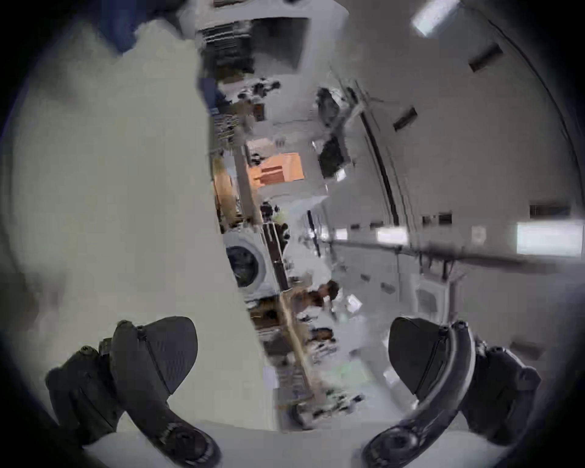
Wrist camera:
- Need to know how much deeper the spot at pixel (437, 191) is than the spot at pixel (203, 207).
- ~2.87 m
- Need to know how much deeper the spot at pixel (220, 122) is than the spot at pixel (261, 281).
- ~2.29 m
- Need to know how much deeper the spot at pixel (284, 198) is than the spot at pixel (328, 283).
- ~4.29 m
